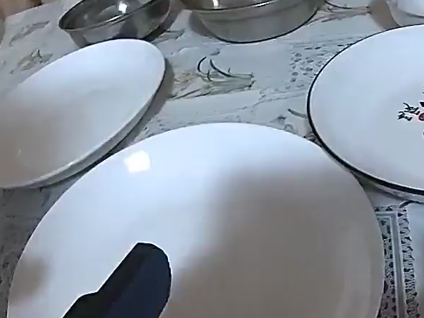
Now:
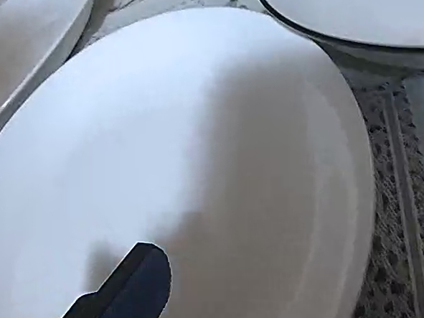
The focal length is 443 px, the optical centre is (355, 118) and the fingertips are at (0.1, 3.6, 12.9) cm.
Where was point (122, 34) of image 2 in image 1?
[188, 132]
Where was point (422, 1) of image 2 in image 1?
out of view
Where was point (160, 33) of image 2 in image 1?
[222, 139]
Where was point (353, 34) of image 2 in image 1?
[374, 167]
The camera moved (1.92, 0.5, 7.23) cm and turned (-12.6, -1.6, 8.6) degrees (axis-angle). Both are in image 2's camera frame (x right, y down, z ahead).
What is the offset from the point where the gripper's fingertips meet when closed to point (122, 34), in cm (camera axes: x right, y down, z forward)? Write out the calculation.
Same point in image 1: (188, 132)
Lens distortion: too large to triangulate
Depth ≈ 18.9 cm
Right of the camera ≈ -11.2 cm
Down from the camera ≈ -4.0 cm
Offset = (right, down, depth) - fingertips = (-11.2, -4.0, 18.9) - (0.1, 3.6, 12.9) = (-11.3, -7.6, 6.0) cm
Between the fingers? no
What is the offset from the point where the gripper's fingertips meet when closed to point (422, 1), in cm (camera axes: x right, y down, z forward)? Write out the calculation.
Same point in image 1: out of view, so can't triangulate
Depth ≈ 18.8 cm
Right of the camera = (x - centre x) * depth / focal length = (422 - 355) * 18.8 / 443 = 2.8 cm
Down from the camera = (y - centre y) * depth / focal length = (1 - 118) * 18.8 / 443 = -5.0 cm
Offset = (right, down, depth) - fingertips = (2.8, -5.0, 18.8) - (0.1, 3.6, 12.9) = (2.7, -8.6, 5.9) cm
Between the fingers? no
